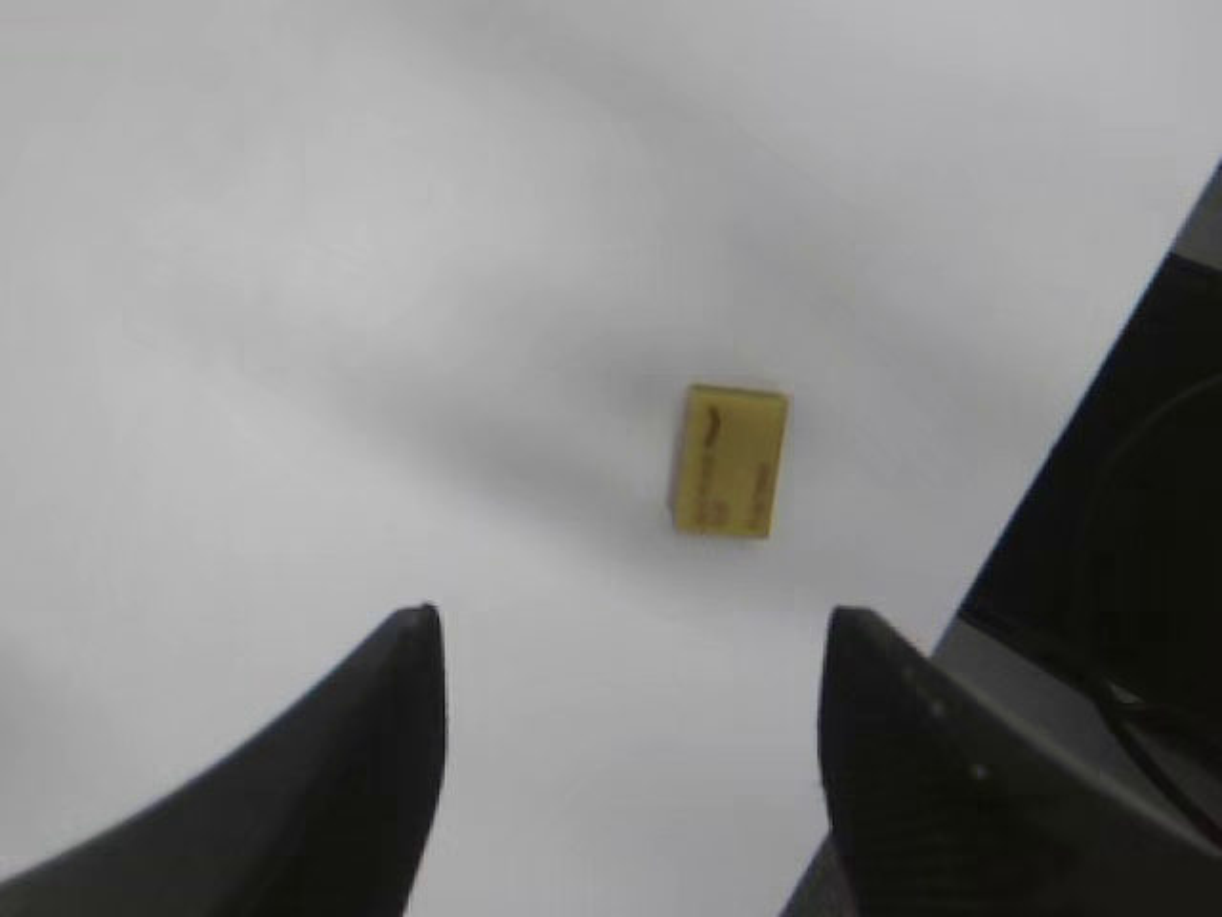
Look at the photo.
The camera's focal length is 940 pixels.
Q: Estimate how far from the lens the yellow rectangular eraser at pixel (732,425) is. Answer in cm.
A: The camera is 19.9 centimeters from the yellow rectangular eraser at pixel (732,425).
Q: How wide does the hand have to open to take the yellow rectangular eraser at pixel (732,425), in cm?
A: 2.1 centimeters, roughly.
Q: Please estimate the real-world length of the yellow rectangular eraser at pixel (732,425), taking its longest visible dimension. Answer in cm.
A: Around 3.2 centimeters long.
